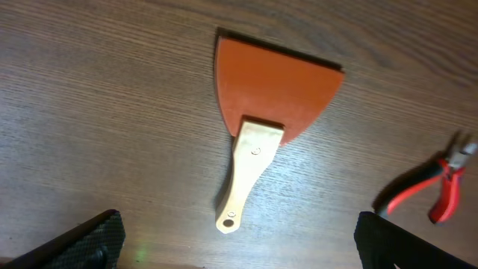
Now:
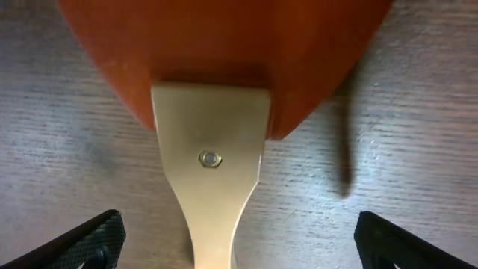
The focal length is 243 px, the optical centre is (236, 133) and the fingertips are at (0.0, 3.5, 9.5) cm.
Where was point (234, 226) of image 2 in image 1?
[252, 185]
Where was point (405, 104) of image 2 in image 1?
[326, 138]
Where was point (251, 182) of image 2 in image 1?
[267, 162]
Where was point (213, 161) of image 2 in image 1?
[256, 151]
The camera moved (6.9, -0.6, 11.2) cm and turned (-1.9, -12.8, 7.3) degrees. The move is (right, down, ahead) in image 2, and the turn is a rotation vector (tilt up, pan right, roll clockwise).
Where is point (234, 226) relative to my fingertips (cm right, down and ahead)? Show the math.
Same point in image 1: (252, 185)
Lens distortion: small
Without the rotation = (252, 185) rotated by (1.9, 12.8, -7.3) degrees = (314, 173)
Shift in x = 314 - 234 = 80 px
Pixels from centre = 314 - 236 = 78 px
Depth = (focal length * move right - pixels from centre * move ahead) / shift = (243 * 6.9 - 78 * 11.2) / 80 = (1676.7 - 873.6) / 80 = 803.1 / 80 = 10.0 cm
Right of the camera = (x - centre x) * depth / focal length = (234 - 236) * 10.0 / 243 = -0.1 cm
Down from the camera = (y - centre y) * depth / focal length = (226 - 133) * 10.0 / 243 = 3.8 cm
From the fingertips = (right, down, depth) - fingertips = (-0.1, 3.8, 10.0) - (0.0, 3.5, 9.5) = (-0.1, 0.3, 0.5) cm
Would closing now pinch that exact spot? yes
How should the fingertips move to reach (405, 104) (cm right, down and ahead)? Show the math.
Same point in image 1: (326, 138)
Lens distortion: small
Without the rotation = (326, 138) rotated by (1.9, 12.8, -7.3) degrees = (394, 113)
Shift in x = 394 - 405 = -11 px
Pixels from centre = 394 - 236 = 158 px
Depth = (focal length * move right - pixels from centre * move ahead) / shift = (243 * 6.9 - 158 * 11.2) / (-11) = (1676.7 - 1769.6) / (-11) = -92.9 / (-11) = 8.4 cm
Right of the camera = (x - centre x) * depth / focal length = (405 - 236) * 8.4 / 243 = 5.8 cm
Down from the camera = (y - centre y) * depth / focal length = (104 - 133) * 8.4 / 243 = -1.0 cm
From the fingertips = (right, down, depth) - fingertips = (5.8, -1.0, 8.4) - (0.0, 3.5, 9.5) = (5.8, -4.5, -1.1) cm
Would closing now pinch that exact spot? no
